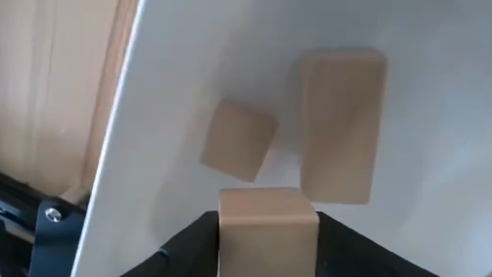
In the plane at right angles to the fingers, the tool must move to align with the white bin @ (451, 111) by 87 mm to the right and 33 mm up.
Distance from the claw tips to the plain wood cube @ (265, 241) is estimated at 17 mm.
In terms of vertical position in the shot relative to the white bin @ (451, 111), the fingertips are further down.
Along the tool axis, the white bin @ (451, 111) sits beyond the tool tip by 47 mm.
